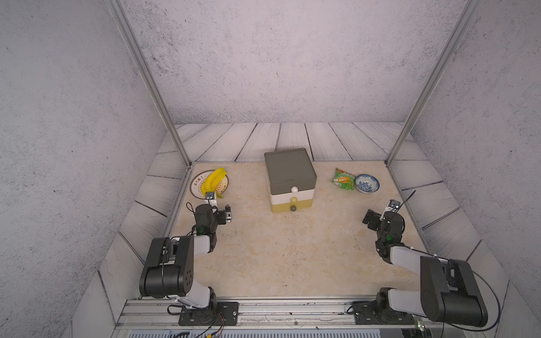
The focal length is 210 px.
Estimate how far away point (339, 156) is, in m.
1.25
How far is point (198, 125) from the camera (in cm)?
109.0
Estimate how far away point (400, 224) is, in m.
0.69
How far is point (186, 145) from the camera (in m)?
1.18
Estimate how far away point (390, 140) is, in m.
1.17
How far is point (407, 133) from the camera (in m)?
1.09
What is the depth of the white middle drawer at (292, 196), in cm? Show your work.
Edge pixels: (270, 199), (315, 194)
Actual span ≈ 20.1 cm
Span in the image = √((315 - 270)² + (199 - 194)²) = 45 px
Distance from the camera = focal length · actual span / span in the image = 210 · 20.1 / 45 = 93.8 cm
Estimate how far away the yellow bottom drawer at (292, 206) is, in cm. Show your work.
Edge pixels: (272, 209), (312, 204)
Actual span ≈ 19.5 cm
Span in the image = √((312 - 272)² + (209 - 204)²) = 40 px
Distance from the camera = focal length · actual span / span in the image = 210 · 19.5 / 40 = 102.4 cm
